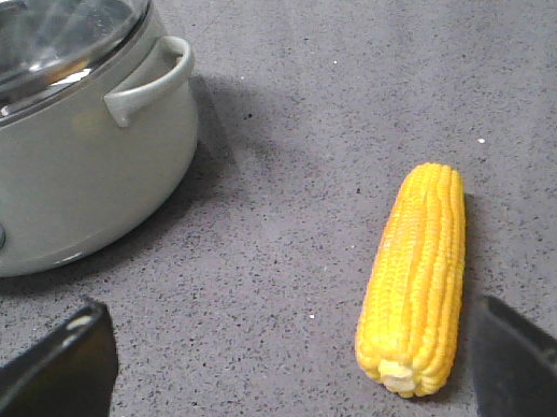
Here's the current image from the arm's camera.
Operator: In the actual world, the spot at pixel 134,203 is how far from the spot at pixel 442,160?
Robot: 23.2 centimetres
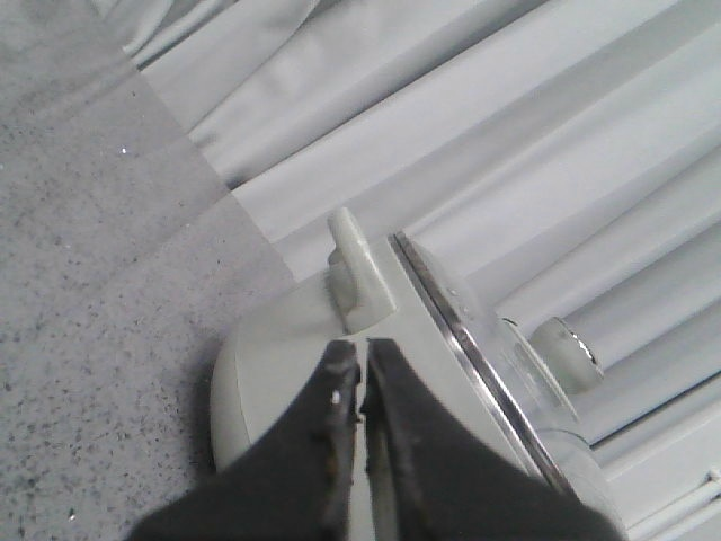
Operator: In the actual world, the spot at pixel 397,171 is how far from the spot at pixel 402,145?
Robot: 3.1 centimetres
